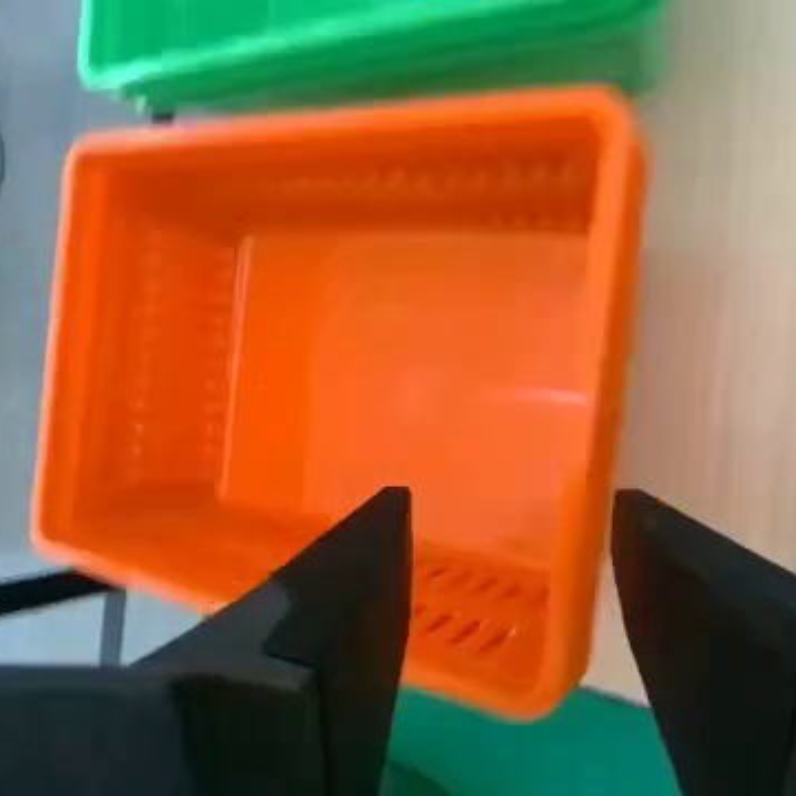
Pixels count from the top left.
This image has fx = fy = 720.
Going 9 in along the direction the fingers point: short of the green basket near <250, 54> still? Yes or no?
no

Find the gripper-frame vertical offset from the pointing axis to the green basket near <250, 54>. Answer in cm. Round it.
up by 8 cm

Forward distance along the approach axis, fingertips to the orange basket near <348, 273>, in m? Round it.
about 0.15 m

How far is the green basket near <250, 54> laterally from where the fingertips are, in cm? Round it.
left by 6 cm

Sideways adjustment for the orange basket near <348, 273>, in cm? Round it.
left by 5 cm

